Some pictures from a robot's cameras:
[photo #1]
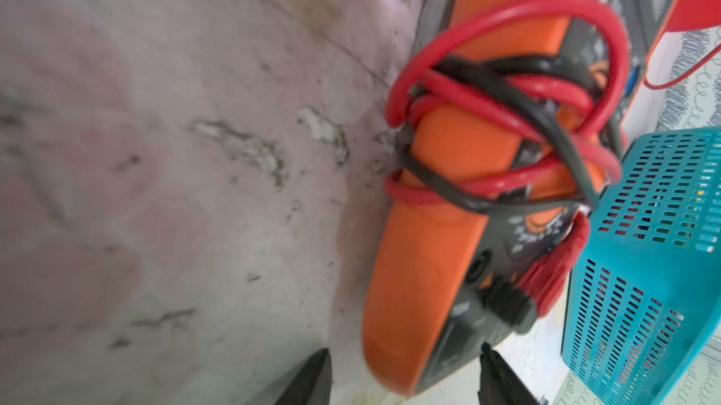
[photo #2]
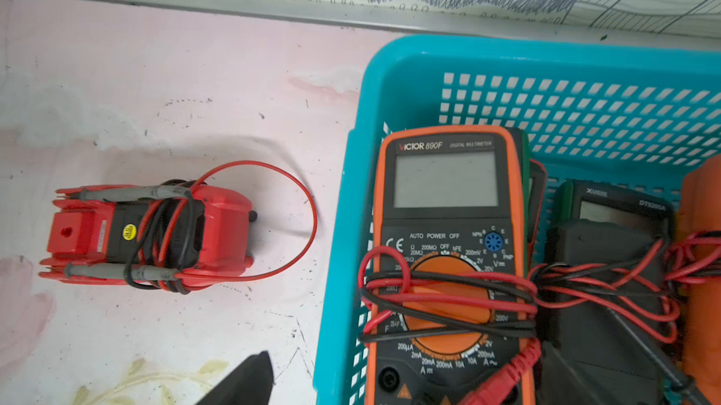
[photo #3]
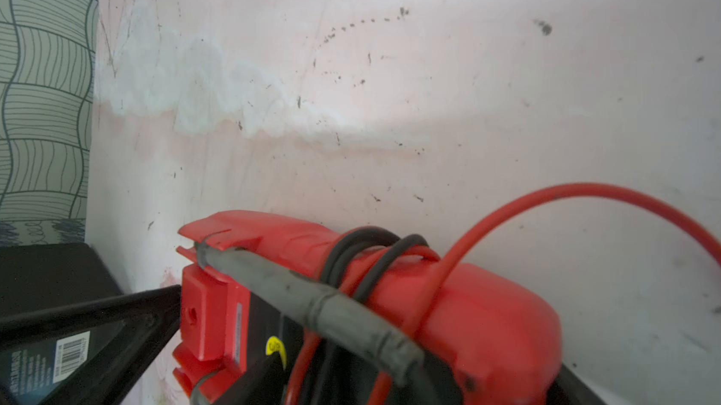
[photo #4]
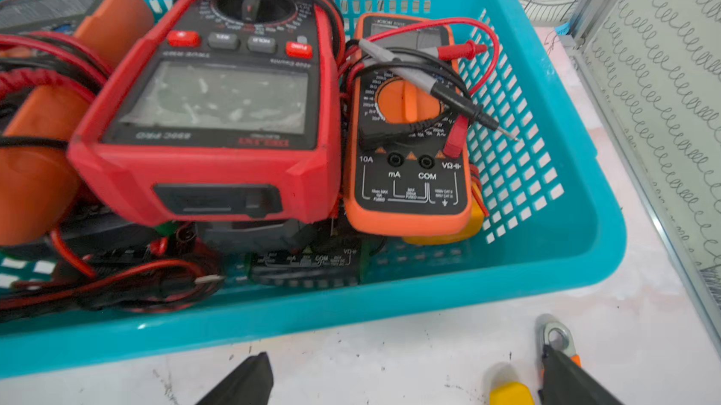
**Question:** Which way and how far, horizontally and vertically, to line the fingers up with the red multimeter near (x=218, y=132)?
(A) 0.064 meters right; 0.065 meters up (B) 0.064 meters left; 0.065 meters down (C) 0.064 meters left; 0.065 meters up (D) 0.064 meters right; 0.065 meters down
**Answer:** (C)

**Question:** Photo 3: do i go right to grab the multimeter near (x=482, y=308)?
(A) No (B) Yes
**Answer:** (B)

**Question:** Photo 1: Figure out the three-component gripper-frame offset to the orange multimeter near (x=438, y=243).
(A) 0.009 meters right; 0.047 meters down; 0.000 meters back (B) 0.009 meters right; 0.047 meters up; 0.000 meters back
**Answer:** (B)

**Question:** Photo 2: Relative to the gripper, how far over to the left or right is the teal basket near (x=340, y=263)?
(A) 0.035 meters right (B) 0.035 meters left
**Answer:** (B)

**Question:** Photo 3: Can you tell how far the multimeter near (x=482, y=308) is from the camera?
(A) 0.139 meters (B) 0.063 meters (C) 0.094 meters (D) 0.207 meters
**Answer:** (B)

